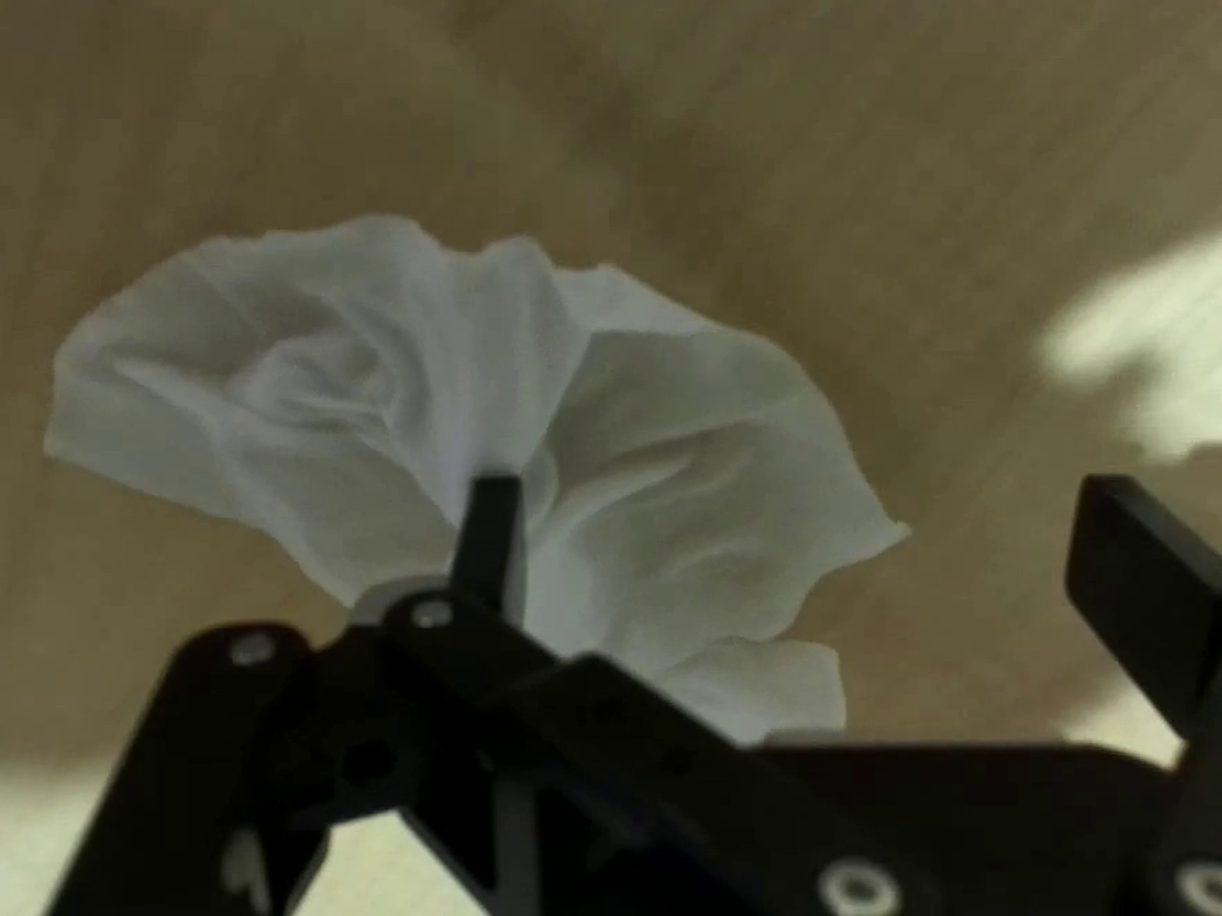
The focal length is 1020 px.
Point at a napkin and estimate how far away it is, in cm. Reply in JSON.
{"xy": [623, 460], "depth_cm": 17.3}
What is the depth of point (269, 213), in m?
0.155
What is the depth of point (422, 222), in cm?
15.5
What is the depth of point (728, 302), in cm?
16.1
